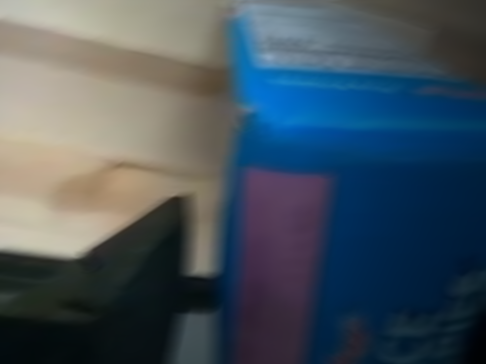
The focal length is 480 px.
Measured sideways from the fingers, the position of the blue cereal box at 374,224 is 0.4 cm right.
